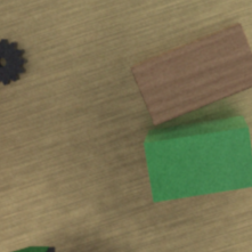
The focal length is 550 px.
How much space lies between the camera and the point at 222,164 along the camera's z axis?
0.37m

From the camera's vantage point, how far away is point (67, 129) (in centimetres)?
42.6

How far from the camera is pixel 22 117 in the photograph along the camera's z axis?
1.406ft

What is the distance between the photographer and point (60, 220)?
0.44 meters

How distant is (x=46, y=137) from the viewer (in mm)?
429

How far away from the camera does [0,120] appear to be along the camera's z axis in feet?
1.41

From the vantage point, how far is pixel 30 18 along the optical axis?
1.355 ft

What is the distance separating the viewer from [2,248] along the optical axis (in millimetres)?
450
